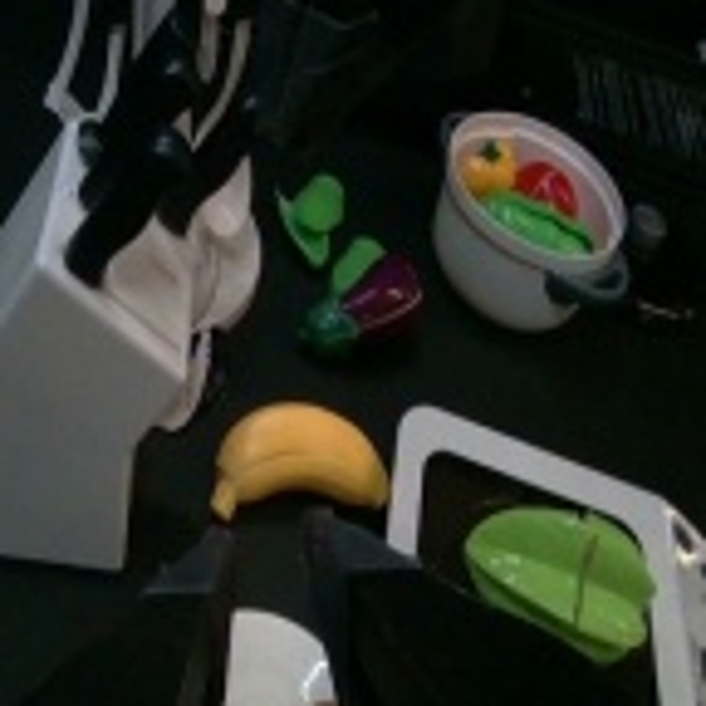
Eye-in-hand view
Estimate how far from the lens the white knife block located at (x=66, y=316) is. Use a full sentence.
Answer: Relative to the camera, the white knife block located at (x=66, y=316) sits at a depth of 256 mm.
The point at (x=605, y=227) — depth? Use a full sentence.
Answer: Seen from the camera, the point at (x=605, y=227) lies at a depth of 487 mm.
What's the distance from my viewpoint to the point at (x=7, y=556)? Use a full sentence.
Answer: The depth of the point at (x=7, y=556) is 320 mm.
